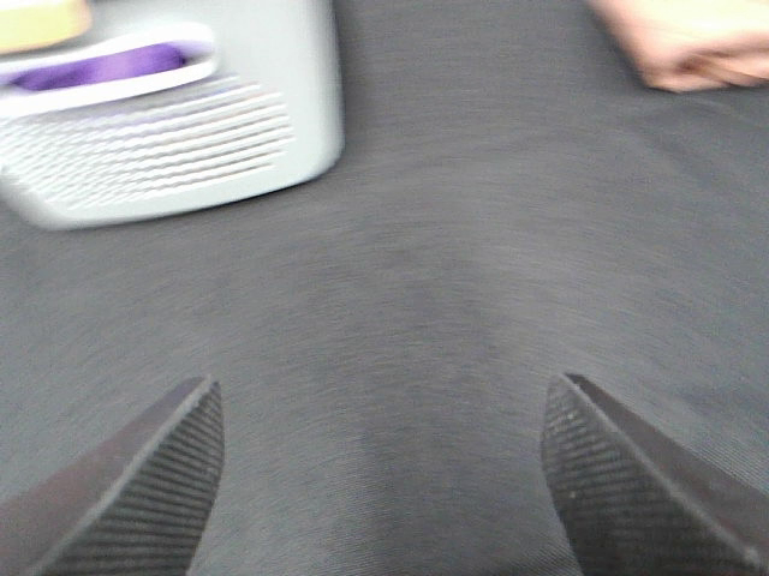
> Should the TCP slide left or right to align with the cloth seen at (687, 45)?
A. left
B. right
B
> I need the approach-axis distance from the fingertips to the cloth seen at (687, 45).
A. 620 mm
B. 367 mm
B
